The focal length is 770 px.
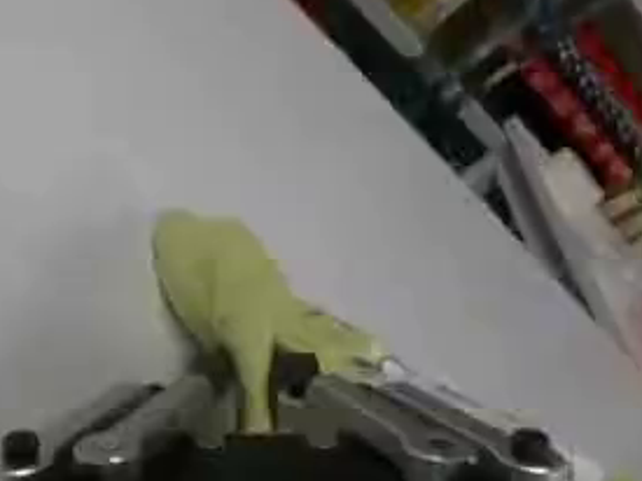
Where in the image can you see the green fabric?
(239, 309)

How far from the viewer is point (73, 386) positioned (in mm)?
199

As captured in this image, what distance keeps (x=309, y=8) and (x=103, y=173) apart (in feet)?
4.080

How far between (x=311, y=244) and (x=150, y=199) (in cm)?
11.3

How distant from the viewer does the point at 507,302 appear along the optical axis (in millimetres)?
605

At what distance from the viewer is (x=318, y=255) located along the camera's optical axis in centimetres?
37.4

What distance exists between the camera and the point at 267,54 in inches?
18.79

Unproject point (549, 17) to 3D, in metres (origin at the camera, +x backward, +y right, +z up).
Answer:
(-1.282, 0.364, 0.361)

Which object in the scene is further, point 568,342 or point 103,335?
point 568,342

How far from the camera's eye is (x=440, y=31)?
4.644 ft

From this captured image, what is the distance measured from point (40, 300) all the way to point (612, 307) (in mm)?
928

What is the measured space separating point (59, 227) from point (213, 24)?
239mm

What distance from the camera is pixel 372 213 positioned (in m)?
0.469

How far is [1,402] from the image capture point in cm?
17.7

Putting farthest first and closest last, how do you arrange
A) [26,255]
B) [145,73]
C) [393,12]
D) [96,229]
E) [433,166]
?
[393,12] > [433,166] > [145,73] > [96,229] > [26,255]

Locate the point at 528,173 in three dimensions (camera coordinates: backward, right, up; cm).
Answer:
(-124.2, 31.4, 10.5)

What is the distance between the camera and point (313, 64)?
1.813 feet

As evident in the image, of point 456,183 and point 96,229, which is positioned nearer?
point 96,229
